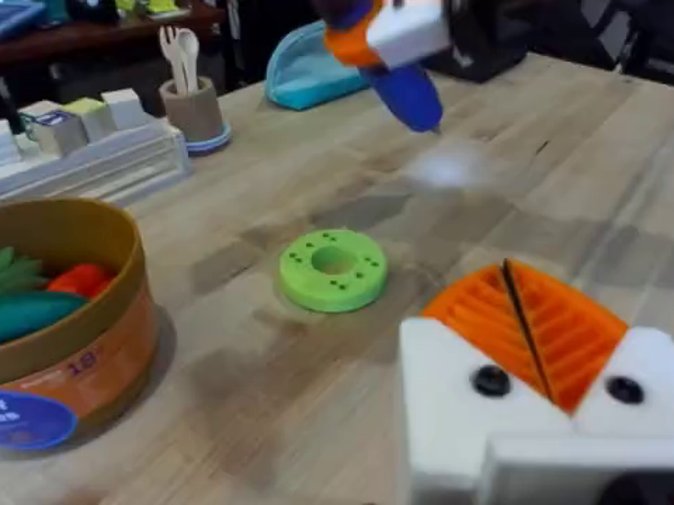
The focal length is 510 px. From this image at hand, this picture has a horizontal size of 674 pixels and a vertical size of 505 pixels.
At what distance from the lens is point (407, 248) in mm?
462

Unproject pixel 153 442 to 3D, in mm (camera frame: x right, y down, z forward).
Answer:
(-110, 115, 318)

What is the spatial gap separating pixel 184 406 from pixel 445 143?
437 mm

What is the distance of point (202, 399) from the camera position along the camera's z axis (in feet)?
1.120

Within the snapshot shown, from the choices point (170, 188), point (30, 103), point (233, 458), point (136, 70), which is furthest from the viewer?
point (136, 70)

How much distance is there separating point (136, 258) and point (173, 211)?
0.721 feet

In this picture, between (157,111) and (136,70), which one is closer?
(157,111)

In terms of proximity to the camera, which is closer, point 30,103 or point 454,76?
point 454,76

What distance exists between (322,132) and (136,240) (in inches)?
15.07

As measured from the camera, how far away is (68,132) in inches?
19.50

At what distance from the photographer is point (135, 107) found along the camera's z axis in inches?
21.01

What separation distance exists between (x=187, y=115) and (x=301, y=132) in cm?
13.9

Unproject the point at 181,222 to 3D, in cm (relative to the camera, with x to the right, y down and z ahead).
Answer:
(-14.7, -2.9, 49.9)

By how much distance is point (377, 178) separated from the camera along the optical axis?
1.834 feet

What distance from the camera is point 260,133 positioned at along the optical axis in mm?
648

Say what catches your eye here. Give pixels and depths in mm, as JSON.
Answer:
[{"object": "round orange-brown bucket", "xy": [63, 386], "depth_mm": 283}]

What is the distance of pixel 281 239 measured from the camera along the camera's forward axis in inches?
18.76

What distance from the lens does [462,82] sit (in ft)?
2.576
